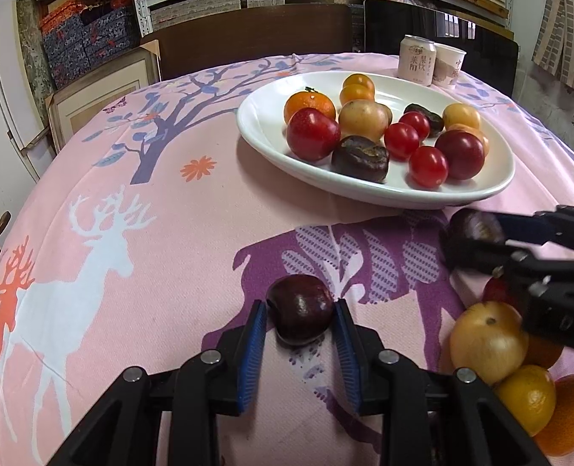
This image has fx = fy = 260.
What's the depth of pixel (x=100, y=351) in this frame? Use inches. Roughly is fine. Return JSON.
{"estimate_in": 4}
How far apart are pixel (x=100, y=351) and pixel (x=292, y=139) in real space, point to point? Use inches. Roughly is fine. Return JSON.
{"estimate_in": 7}
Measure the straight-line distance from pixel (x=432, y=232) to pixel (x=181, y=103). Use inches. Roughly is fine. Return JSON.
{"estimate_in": 14}
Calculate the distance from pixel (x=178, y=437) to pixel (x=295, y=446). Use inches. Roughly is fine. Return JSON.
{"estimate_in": 3}
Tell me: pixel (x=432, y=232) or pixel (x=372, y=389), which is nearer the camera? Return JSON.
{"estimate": "pixel (x=372, y=389)"}
